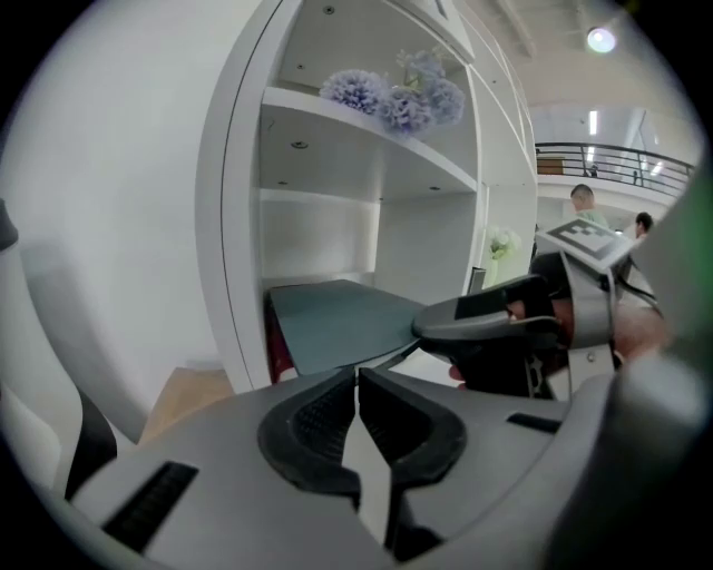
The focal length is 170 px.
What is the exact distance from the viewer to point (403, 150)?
120mm

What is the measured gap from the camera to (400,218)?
32.0 centimetres

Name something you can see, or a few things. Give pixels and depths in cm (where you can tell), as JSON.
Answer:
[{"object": "red book", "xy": [275, 340], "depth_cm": 15.8}, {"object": "teal book", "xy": [334, 316]}]

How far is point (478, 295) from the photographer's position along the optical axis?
0.347ft

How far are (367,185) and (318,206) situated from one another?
127 mm

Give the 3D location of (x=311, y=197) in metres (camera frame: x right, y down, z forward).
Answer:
(-0.089, -0.173, 0.307)

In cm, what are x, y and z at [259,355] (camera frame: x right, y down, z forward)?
(-6.7, 4.9, 10.1)

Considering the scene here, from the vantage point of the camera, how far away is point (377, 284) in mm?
408

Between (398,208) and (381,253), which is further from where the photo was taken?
(381,253)

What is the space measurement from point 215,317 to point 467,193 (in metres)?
0.305

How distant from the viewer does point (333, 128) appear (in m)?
0.095

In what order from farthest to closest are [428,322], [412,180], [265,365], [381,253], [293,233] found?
[381,253], [293,233], [412,180], [428,322], [265,365]

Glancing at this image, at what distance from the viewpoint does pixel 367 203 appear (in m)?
0.367

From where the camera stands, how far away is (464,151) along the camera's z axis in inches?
7.24

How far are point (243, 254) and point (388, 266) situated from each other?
0.316 metres

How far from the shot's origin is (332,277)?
37.5 centimetres

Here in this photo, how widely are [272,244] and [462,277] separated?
1.078 feet
